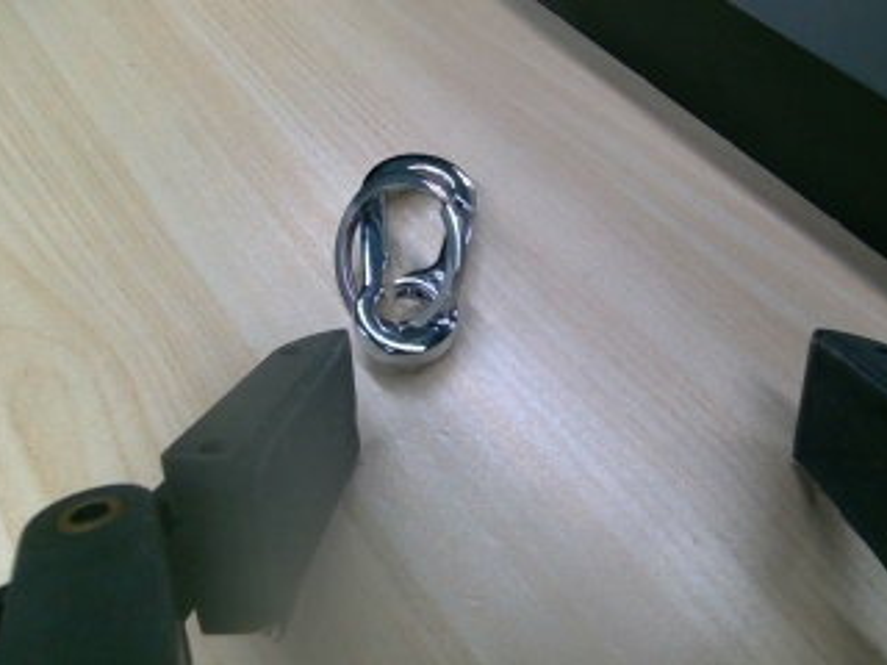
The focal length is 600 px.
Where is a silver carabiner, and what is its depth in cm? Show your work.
Position in the image: (411, 342)
Opposite edges: (337, 247), (460, 268)
Size in pixels = √((460 - 337)² + (268 - 247)²) = 125 px
Real size ≈ 2.3 cm
Distance from the camera = focal length · real size / size in pixels = 600 · 2.3 / 125 = 11.0 cm
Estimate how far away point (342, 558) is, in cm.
9.5
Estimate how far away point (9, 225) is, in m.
0.128
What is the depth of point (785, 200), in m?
0.130
